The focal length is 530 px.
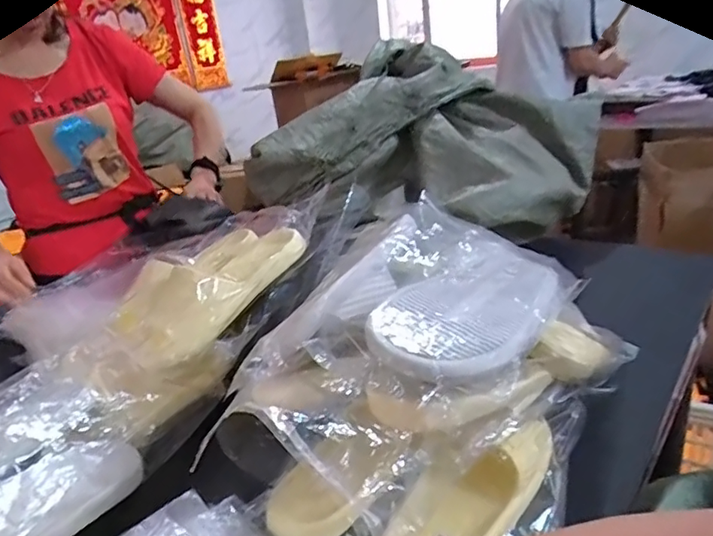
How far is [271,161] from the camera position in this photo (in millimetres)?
846

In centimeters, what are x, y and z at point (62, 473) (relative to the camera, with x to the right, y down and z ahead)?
(-25.5, 17.8, 46.2)

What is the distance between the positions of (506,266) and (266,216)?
372 mm

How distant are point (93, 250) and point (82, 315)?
0.18 meters

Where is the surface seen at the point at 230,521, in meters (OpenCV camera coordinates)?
(-0.115, 0.232, 0.488)

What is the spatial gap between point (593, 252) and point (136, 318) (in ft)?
2.85

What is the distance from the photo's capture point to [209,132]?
117.3 cm

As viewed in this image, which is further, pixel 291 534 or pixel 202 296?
pixel 202 296

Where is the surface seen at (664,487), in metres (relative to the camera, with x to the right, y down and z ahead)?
(0.548, 0.390, 0.948)

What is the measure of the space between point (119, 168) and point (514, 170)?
760 millimetres

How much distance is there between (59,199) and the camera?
1029 millimetres

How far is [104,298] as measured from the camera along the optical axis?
943mm

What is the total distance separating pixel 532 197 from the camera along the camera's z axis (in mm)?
826

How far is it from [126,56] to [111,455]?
0.86m

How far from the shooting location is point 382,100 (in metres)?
0.90

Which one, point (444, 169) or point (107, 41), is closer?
point (444, 169)

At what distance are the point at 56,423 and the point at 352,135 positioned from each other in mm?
587

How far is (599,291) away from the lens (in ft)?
3.97

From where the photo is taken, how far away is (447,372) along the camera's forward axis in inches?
14.62

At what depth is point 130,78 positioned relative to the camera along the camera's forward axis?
109.7cm

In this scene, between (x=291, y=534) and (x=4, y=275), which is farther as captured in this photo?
(x=4, y=275)

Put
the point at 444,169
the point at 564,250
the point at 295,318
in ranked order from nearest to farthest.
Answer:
the point at 295,318
the point at 444,169
the point at 564,250

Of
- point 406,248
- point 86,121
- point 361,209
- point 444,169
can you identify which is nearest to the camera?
point 406,248
